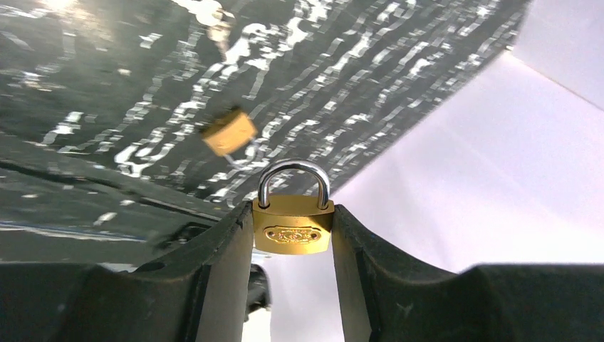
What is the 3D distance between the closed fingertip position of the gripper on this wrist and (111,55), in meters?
0.202

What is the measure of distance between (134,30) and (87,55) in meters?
0.040

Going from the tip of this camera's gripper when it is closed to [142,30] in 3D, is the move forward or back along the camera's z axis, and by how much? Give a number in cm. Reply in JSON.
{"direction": "forward", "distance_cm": 9.1}

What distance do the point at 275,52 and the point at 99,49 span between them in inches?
6.56

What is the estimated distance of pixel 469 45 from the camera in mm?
601

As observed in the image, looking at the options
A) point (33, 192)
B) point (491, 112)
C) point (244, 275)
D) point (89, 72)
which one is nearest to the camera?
point (244, 275)

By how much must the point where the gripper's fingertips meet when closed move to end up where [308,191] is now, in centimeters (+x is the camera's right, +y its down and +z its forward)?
(2.9, 2.0, 52.3)

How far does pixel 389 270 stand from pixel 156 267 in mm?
56

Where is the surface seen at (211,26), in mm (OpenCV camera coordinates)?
(-74, -130, 269)

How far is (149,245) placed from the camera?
46.8 cm

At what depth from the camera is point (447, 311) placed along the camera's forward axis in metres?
0.045

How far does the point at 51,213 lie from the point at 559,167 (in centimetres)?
89.8

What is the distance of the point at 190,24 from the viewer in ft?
0.845

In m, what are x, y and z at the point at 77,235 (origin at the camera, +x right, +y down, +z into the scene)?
(-0.260, 0.073, 0.363)

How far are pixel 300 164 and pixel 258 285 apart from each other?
42.9cm

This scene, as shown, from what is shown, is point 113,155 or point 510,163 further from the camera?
point 510,163

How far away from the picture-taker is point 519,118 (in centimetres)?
71.3

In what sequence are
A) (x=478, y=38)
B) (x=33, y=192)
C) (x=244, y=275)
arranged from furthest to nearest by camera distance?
1. (x=478, y=38)
2. (x=33, y=192)
3. (x=244, y=275)

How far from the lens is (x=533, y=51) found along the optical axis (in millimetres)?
701

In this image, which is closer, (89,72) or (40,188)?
(89,72)

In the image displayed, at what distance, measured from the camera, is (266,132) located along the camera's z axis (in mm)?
431

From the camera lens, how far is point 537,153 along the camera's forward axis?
0.681 meters

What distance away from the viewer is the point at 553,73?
69.7 centimetres

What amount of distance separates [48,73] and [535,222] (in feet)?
2.719

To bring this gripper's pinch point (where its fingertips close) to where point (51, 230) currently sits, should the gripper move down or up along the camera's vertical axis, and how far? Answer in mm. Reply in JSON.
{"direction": "down", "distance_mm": 45}

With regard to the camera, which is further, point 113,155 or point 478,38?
point 478,38

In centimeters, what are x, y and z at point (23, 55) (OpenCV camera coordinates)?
(-18.7, -8.1, 20.8)
